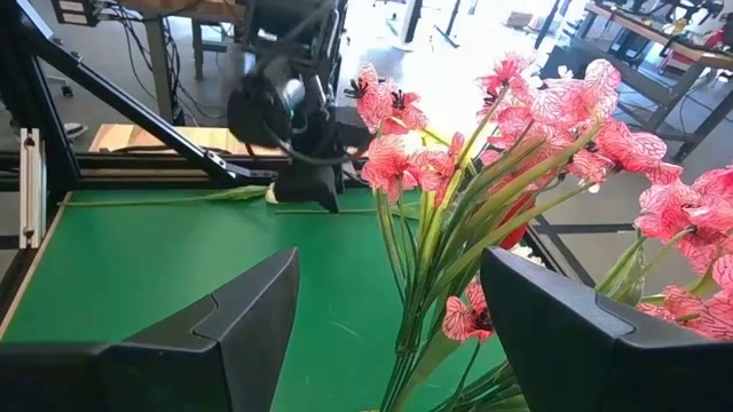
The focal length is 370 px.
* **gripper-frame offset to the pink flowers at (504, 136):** Right: 6.1cm / up: 2.0cm / forward: 9.6cm
